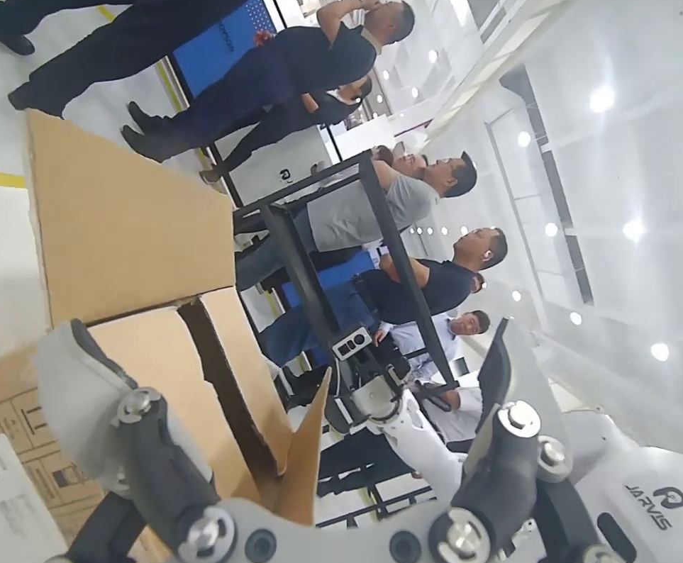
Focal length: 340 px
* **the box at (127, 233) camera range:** 0.24 meters
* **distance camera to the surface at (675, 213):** 3.69 meters
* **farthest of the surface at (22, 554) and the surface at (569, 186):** The surface at (569, 186)
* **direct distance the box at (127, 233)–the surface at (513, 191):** 6.46 meters
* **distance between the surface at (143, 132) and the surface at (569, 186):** 5.24 meters
